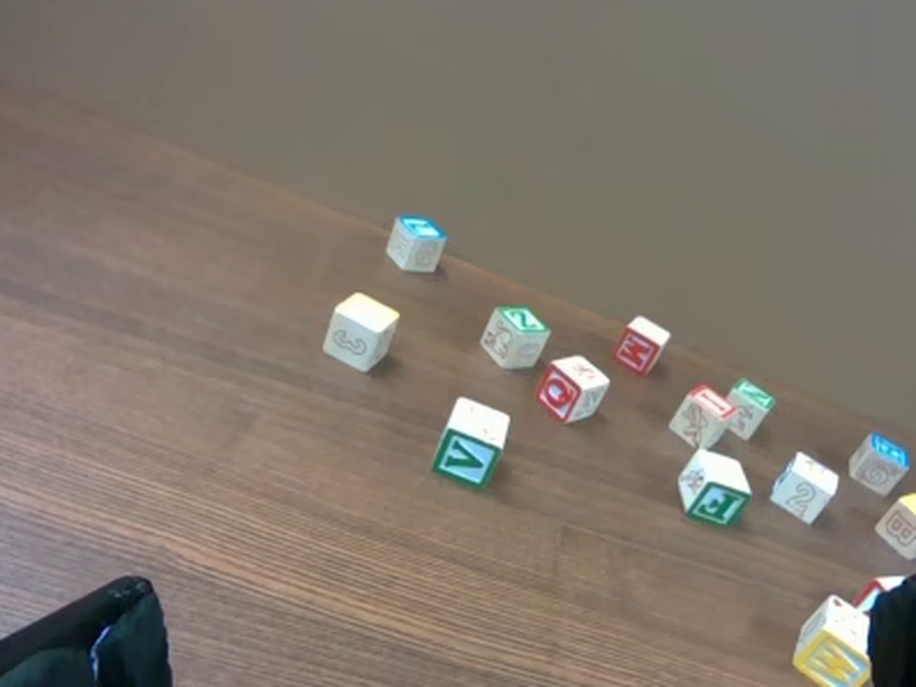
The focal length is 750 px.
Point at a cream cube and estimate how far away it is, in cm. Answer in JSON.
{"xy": [363, 319], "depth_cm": 42.7}
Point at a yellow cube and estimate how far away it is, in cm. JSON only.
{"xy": [831, 658], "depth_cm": 36.0}
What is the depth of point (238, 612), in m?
0.278
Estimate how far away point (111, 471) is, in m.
0.308
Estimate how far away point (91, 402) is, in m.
0.335
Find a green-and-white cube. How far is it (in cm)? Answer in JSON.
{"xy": [711, 478], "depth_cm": 43.6}
